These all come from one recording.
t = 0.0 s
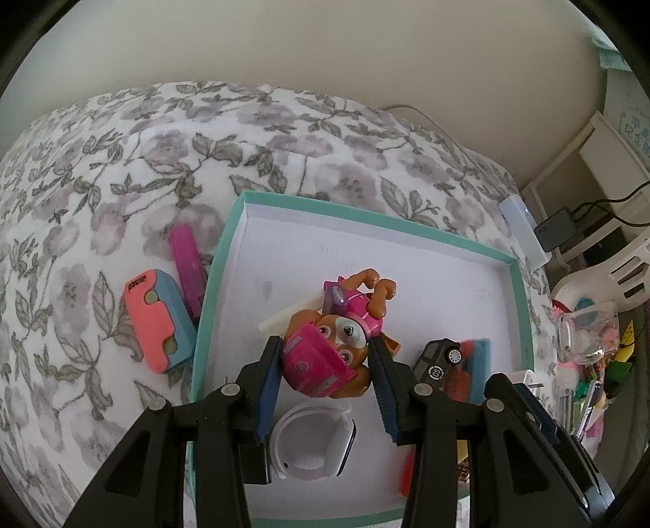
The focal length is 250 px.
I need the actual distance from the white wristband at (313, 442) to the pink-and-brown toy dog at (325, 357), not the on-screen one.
3.7 inches.
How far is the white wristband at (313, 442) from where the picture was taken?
5.7 inches.
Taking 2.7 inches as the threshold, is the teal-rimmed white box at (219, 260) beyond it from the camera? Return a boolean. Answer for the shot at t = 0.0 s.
True
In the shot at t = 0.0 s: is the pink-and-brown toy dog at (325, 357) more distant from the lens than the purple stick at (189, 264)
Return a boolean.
False
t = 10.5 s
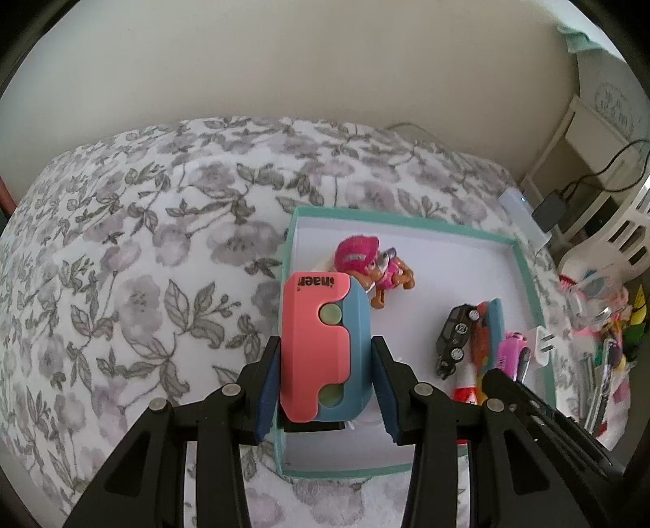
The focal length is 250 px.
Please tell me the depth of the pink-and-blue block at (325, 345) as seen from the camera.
4.2 inches.
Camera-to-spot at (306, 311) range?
4.4 inches.
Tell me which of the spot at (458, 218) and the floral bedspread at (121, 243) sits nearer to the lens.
The floral bedspread at (121, 243).
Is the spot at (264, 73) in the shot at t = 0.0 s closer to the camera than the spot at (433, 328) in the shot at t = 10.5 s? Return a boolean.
False
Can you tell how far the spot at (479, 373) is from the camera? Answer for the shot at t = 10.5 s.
7.3 inches.
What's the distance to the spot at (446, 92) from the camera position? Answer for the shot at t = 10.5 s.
13.0 inches.
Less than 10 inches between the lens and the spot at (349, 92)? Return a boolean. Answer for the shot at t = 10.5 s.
False
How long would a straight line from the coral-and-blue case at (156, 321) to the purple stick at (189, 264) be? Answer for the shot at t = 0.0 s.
2.0 inches.
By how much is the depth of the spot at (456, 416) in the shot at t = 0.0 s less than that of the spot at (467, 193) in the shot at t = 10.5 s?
10.5 inches.
